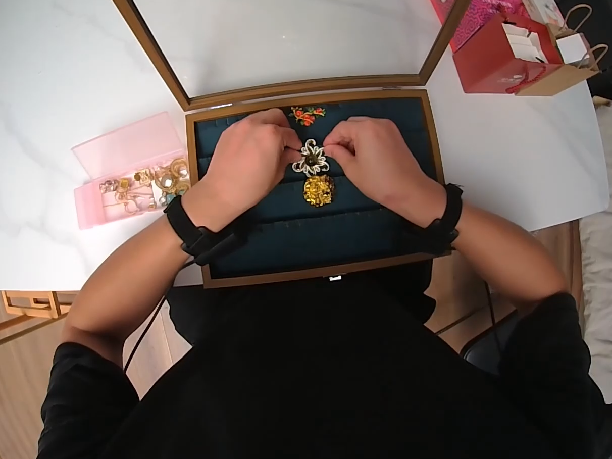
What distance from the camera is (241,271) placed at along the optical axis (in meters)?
0.408

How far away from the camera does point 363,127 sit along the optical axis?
12.84 inches

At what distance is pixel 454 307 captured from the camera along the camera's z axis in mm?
1170

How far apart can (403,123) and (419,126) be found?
2.6 cm

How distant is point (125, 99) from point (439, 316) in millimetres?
1244

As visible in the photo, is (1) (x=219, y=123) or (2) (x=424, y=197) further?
(1) (x=219, y=123)

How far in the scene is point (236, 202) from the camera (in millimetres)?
316

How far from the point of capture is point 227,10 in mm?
393

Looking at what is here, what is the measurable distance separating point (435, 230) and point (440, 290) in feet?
2.998

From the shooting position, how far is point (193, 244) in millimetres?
309

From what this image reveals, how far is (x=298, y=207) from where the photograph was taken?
1.345 ft

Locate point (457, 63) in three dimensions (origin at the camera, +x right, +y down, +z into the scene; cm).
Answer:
(26.4, -27.4, 42.3)

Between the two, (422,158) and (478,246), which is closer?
(478,246)

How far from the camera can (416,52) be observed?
0.426 metres

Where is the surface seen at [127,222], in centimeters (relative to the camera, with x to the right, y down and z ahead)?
(-27.4, -0.8, 42.3)

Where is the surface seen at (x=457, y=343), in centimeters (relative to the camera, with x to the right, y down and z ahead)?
(63.9, 47.7, 112.6)

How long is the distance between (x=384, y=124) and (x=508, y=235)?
19.2 cm

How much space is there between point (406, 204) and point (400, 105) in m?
0.172

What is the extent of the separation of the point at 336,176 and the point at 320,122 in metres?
0.077

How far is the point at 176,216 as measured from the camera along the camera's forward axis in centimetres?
30.8

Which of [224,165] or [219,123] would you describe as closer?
[224,165]
